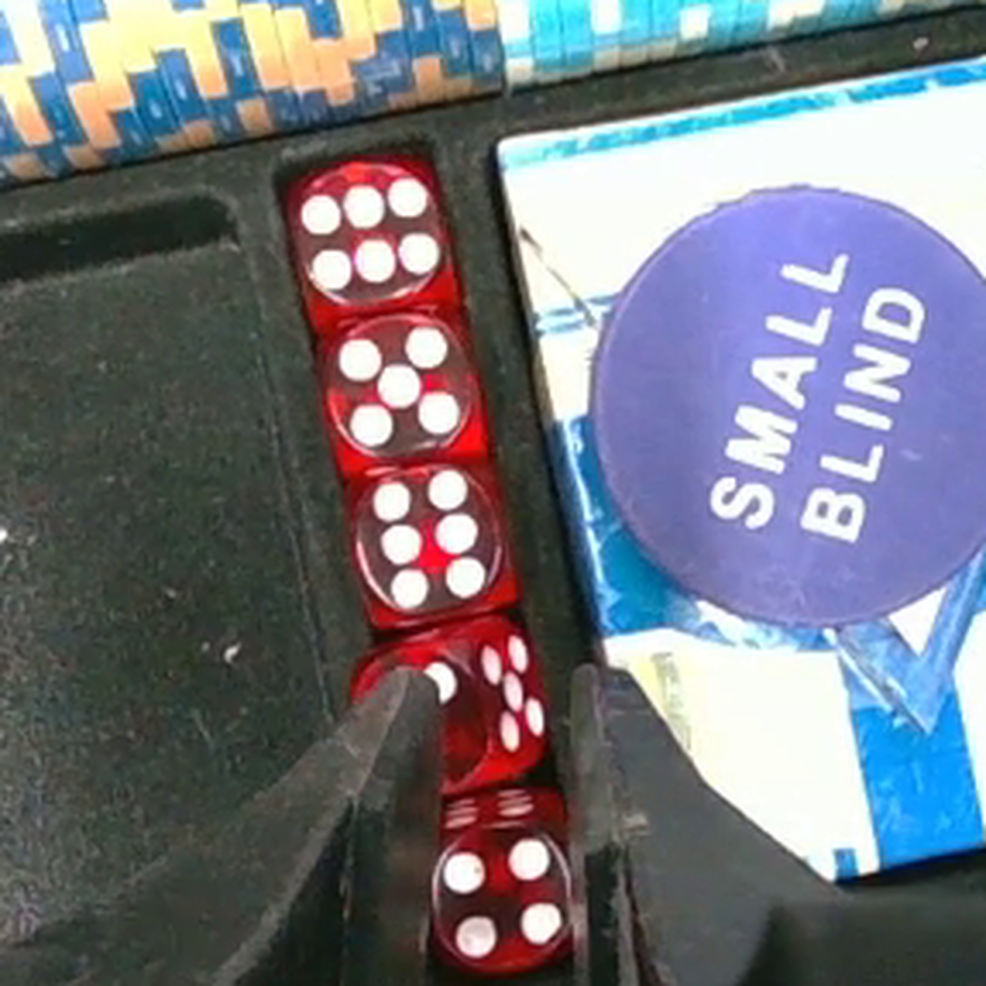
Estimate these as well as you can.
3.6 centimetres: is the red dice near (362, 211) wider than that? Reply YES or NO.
NO
